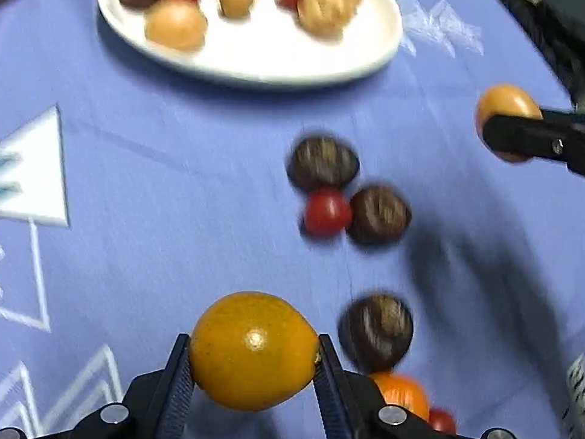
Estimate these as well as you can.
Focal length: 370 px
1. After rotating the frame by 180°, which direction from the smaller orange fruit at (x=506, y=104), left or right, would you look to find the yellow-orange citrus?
right
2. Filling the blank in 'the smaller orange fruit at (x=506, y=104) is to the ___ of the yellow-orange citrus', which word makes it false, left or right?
left
